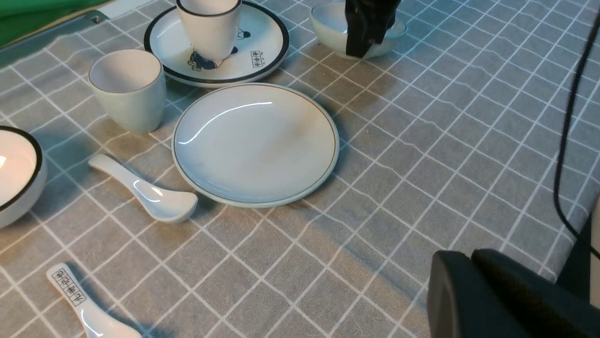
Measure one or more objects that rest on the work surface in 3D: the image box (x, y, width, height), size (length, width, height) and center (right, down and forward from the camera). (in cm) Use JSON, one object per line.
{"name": "white ceramic spoon", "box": [89, 154, 109, 69], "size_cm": [13.4, 3.4, 2.1], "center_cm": [-15.9, 2.1, 42.4]}
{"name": "white plate with black rim", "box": [172, 83, 168, 125], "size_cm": [17.5, 16.9, 1.8], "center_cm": [-4.8, -2.8, 47.3]}

